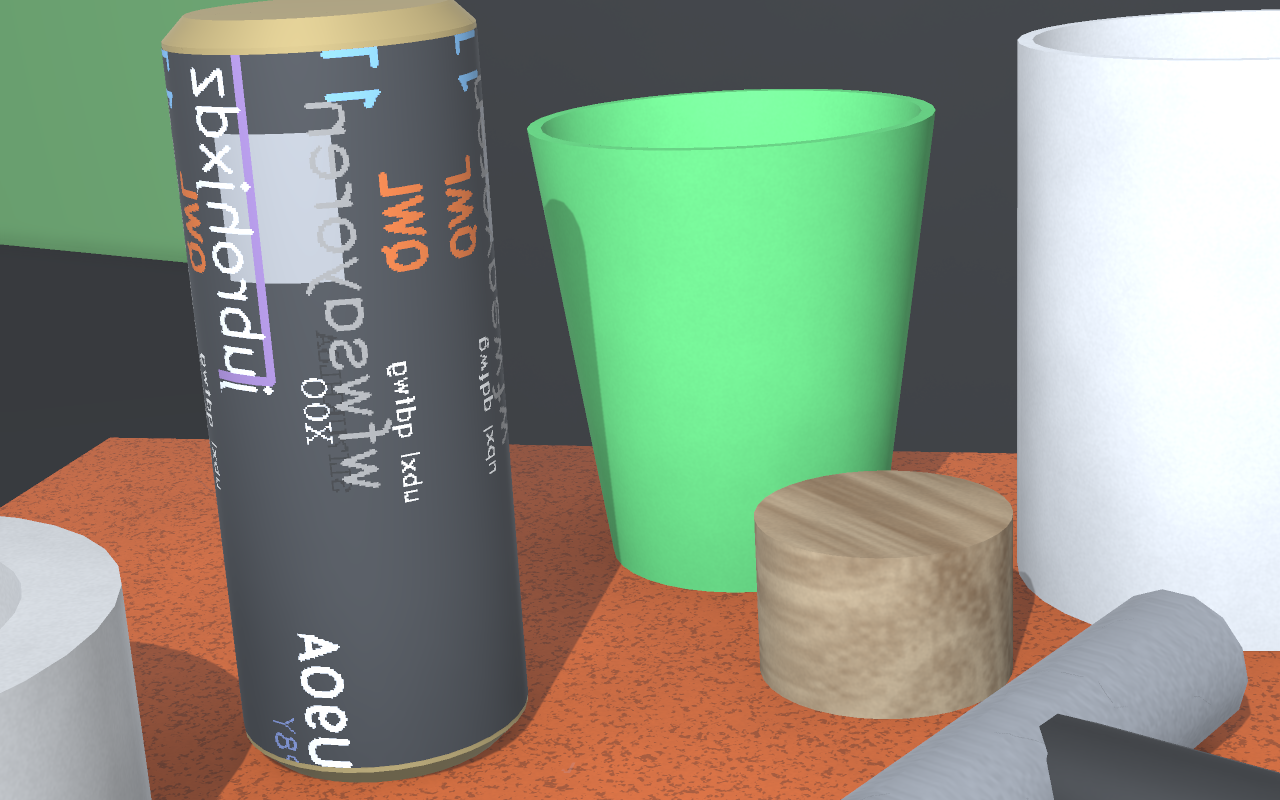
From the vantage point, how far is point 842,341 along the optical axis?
1.319ft

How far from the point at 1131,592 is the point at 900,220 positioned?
8.9 cm

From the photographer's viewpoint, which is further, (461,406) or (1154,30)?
(1154,30)

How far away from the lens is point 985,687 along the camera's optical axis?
36.2cm

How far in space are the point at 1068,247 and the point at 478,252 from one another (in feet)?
0.397

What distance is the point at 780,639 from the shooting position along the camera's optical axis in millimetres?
365

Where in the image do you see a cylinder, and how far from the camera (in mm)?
(885, 593), 350 mm

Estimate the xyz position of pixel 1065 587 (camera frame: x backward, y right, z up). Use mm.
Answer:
(-398, 87, -39)

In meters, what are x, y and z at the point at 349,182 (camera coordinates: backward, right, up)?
(-0.310, -0.047, 0.035)

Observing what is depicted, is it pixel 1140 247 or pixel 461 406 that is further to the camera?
pixel 1140 247

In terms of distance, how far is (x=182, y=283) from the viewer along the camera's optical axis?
3.780m

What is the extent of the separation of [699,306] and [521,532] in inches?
3.76

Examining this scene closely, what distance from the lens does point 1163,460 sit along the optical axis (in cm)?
37.3

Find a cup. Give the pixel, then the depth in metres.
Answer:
(732, 302), 0.392 metres

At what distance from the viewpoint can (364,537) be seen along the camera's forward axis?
0.327m

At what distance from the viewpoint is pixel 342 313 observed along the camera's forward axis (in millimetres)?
316

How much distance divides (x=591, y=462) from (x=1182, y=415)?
186mm

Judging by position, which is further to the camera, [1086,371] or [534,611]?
[534,611]

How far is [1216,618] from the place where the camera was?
33.4 cm
